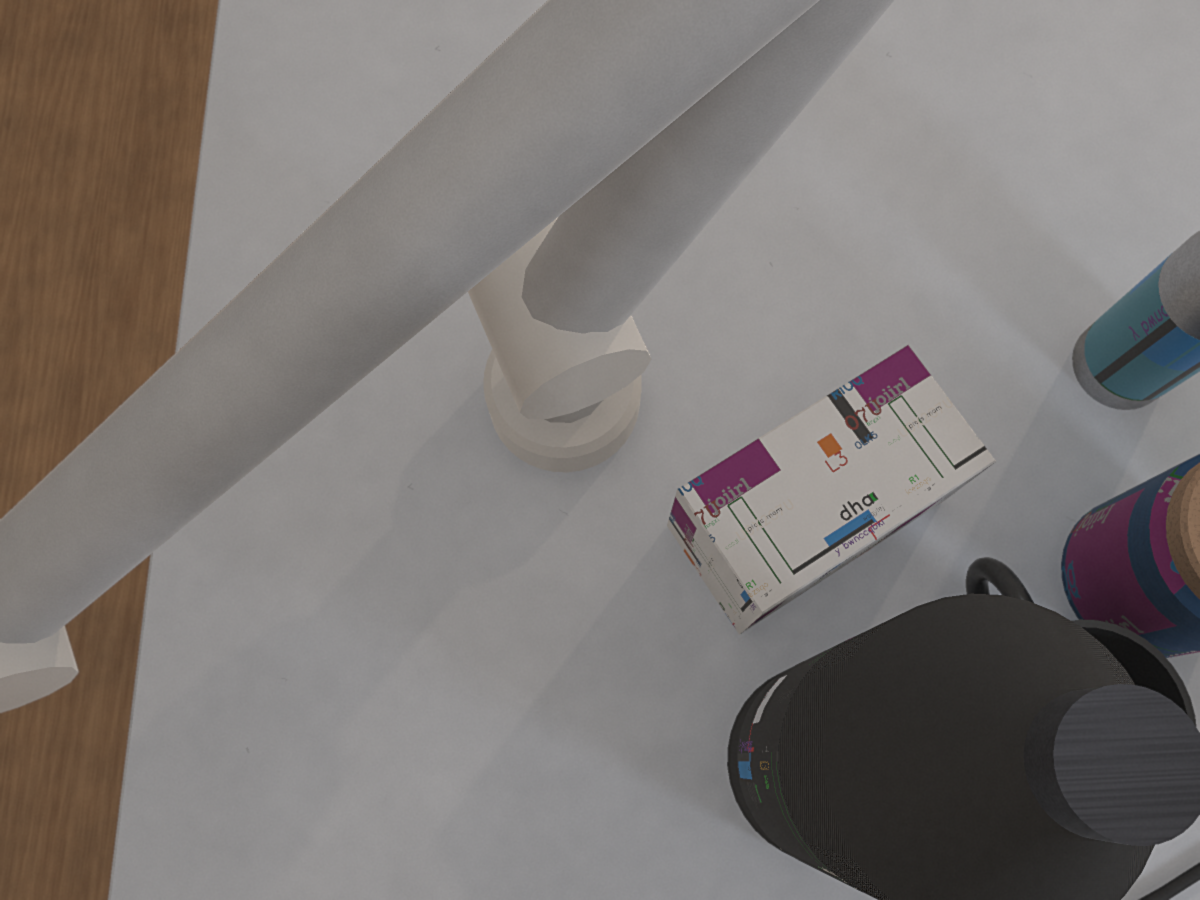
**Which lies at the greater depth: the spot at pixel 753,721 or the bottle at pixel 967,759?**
The spot at pixel 753,721.

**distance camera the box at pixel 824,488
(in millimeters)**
470 mm.

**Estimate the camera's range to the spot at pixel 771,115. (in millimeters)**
323 mm.

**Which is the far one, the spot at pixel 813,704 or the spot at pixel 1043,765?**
The spot at pixel 813,704.

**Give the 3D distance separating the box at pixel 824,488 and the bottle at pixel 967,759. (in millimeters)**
227 mm.

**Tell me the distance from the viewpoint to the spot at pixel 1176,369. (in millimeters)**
503 mm.

